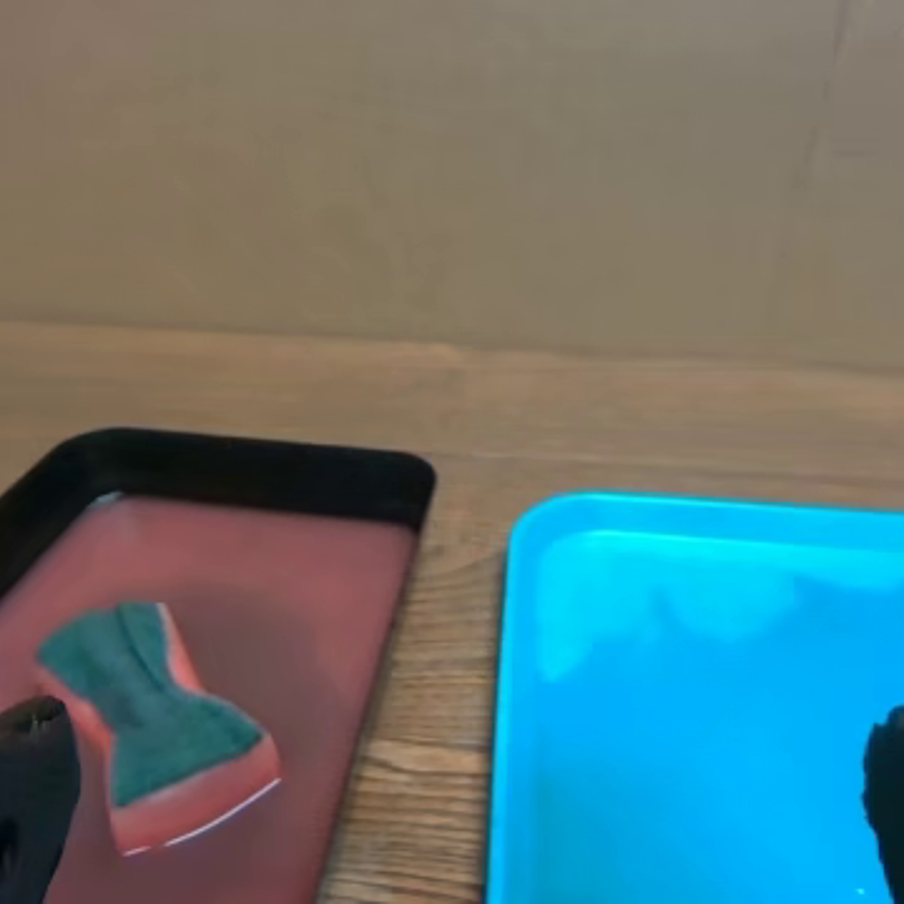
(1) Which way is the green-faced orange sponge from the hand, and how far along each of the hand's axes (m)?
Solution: Shift 0.089 m to the left, 0.124 m down and 0.116 m forward.
